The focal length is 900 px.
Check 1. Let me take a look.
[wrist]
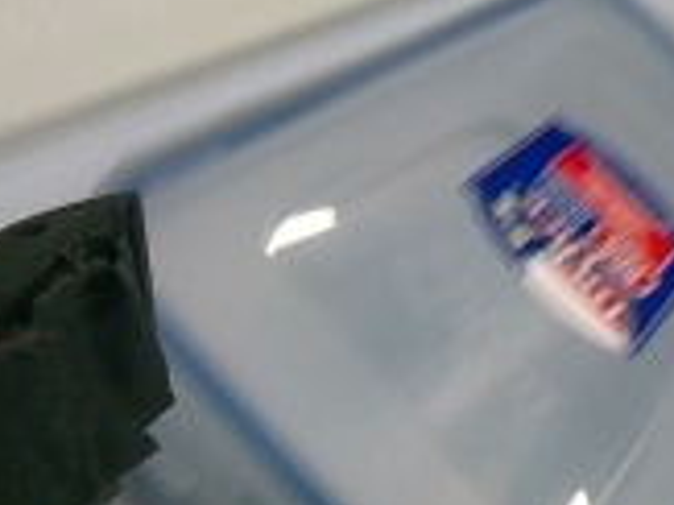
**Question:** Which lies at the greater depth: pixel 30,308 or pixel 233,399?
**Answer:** pixel 233,399

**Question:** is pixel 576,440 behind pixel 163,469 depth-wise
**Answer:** yes

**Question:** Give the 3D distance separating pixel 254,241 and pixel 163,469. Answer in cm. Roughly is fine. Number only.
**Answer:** 6

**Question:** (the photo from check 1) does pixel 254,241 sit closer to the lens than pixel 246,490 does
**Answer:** no

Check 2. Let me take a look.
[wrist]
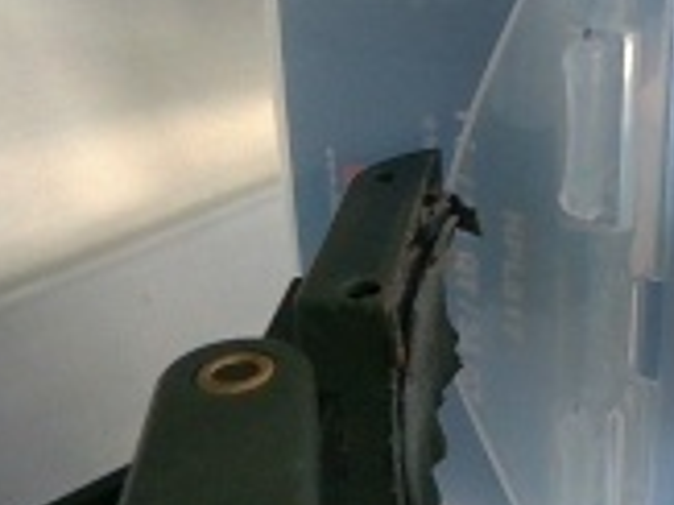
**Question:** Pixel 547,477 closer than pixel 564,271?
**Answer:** no

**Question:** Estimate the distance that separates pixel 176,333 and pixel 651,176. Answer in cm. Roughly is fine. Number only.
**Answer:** 12

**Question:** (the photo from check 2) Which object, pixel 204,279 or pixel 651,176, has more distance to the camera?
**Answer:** pixel 204,279

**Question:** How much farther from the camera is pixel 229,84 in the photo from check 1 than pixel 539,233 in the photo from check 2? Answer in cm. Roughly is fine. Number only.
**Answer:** 16

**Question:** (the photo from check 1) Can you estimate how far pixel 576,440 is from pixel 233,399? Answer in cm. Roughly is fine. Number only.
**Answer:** 10

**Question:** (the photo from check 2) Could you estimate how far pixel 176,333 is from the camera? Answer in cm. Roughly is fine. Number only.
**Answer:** 19

